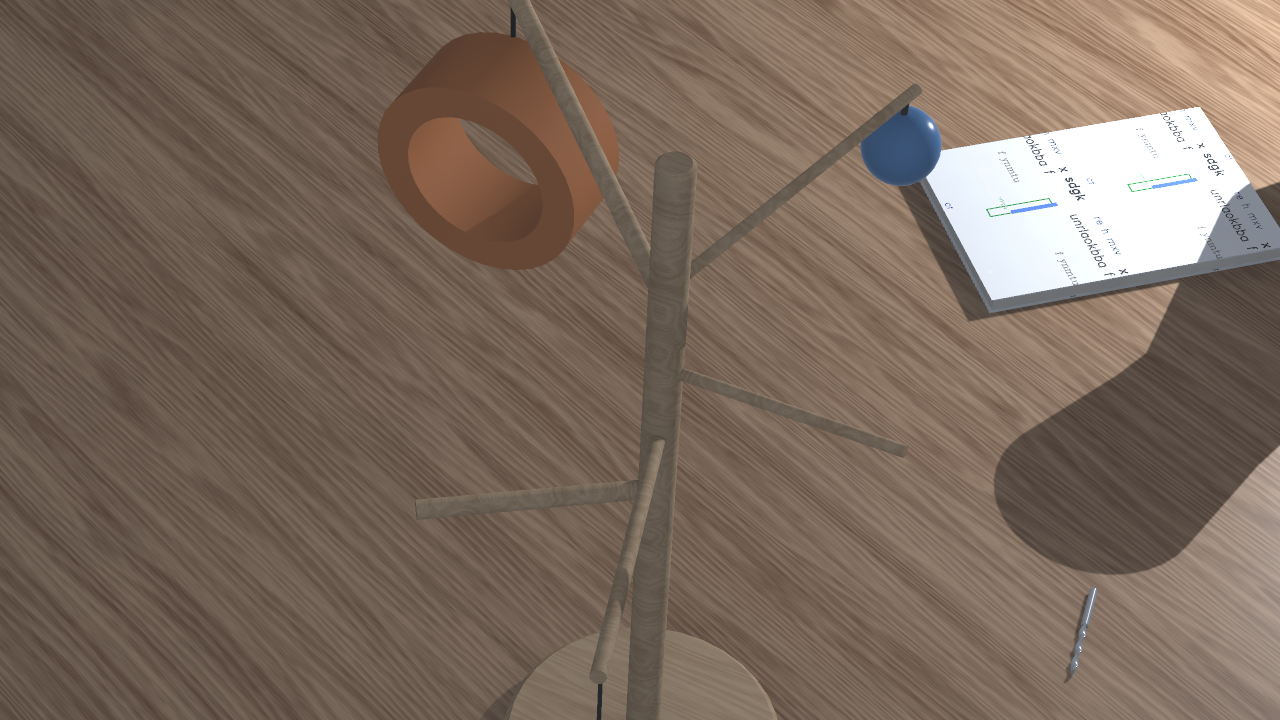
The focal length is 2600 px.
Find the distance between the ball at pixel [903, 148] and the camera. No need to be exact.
about 1.3 meters
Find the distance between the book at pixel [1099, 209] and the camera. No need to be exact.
about 1.8 meters
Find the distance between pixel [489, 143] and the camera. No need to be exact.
about 1.8 meters
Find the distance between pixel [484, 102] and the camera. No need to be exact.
about 1.2 meters
